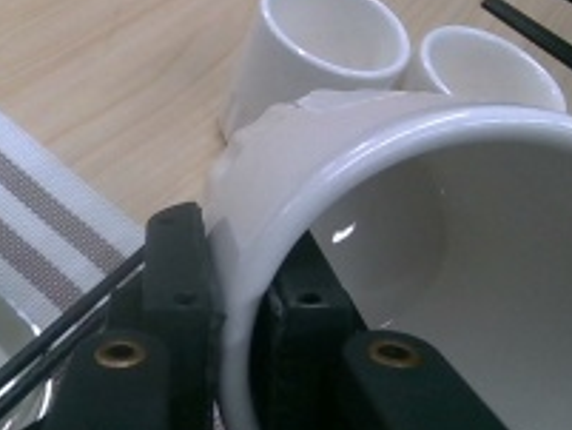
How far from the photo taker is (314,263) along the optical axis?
0.287 ft

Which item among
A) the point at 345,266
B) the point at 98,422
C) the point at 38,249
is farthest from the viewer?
the point at 38,249

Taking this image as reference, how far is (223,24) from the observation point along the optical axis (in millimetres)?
342

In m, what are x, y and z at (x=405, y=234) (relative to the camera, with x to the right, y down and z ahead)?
(0.028, 0.005, 0.157)

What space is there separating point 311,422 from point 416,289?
8.7 centimetres

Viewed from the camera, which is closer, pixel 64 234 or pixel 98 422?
pixel 98 422

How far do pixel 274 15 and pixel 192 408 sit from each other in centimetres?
21.2

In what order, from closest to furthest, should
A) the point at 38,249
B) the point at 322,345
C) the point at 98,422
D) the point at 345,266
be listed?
1. the point at 98,422
2. the point at 322,345
3. the point at 345,266
4. the point at 38,249

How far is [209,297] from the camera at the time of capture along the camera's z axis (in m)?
0.080

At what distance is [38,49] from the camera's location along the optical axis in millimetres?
279

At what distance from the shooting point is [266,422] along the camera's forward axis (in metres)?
0.083

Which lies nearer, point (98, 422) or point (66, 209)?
point (98, 422)

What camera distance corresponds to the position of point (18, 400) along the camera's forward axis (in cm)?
17.2

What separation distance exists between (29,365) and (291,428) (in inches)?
4.92

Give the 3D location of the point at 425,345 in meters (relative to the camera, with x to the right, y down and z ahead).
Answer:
(0.016, 0.015, 0.076)

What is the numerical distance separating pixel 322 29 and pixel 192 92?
69 mm

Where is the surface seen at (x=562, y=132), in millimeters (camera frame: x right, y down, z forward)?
(36, -11, 91)

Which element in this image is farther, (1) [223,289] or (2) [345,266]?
(2) [345,266]

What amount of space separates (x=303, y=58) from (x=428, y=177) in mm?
101

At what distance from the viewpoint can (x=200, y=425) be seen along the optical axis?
0.260ft

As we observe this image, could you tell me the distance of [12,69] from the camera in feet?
0.874

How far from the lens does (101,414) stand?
59 mm
